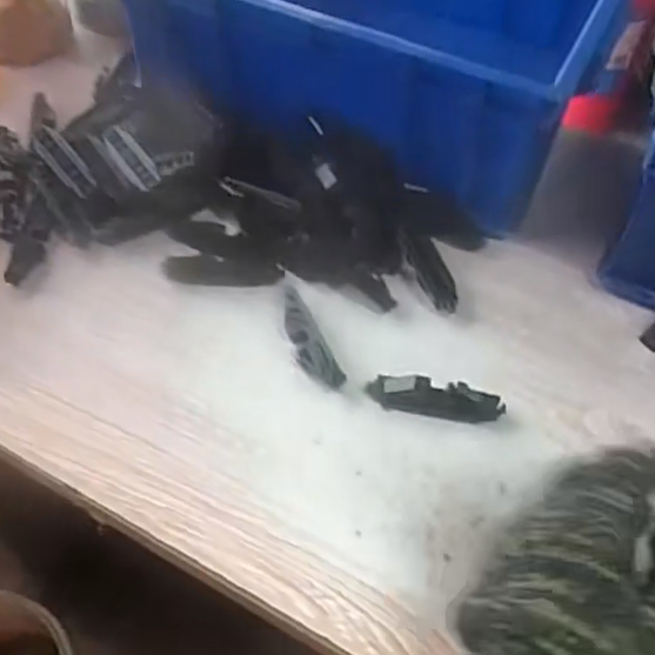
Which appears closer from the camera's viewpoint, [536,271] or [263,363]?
[263,363]

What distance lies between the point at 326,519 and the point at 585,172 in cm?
36.9

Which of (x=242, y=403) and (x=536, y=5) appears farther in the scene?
(x=536, y=5)

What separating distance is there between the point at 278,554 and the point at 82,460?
128mm

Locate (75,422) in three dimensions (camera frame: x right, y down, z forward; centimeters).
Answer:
(-15.3, 5.8, 44.1)

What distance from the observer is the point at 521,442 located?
0.44m

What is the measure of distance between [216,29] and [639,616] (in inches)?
17.43

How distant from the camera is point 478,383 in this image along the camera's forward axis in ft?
1.50

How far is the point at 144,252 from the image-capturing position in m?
0.52

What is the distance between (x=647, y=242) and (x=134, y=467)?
0.35 metres

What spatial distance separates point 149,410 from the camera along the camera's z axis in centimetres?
44.6

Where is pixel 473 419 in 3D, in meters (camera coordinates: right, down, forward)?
(0.088, 0.055, 0.444)

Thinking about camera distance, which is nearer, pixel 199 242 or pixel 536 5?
pixel 199 242

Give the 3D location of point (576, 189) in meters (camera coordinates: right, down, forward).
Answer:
(0.205, -0.113, 0.611)

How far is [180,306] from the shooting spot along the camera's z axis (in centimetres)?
49.5

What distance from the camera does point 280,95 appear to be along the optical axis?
52.8 centimetres

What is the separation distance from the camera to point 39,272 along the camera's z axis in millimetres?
510

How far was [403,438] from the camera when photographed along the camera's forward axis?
44.0 centimetres

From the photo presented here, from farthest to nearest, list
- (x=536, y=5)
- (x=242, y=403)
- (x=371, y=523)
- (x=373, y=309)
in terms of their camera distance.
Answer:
(x=536, y=5), (x=373, y=309), (x=242, y=403), (x=371, y=523)

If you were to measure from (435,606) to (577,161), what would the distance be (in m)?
0.39

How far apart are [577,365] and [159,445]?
0.27 metres

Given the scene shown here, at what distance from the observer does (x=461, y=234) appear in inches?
20.46

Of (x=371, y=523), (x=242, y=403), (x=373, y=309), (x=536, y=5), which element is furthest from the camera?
(x=536, y=5)
